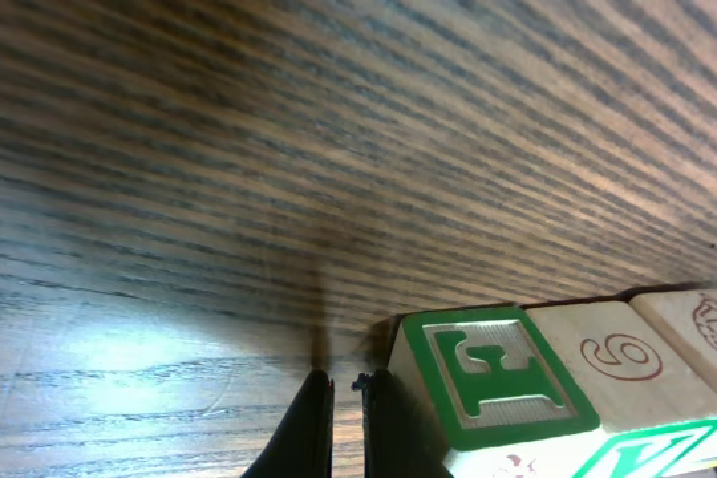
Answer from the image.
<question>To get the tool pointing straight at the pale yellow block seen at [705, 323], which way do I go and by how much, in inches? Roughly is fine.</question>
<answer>3in right; 0in up</answer>
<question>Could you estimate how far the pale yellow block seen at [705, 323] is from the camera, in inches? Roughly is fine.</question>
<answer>About 4in</answer>
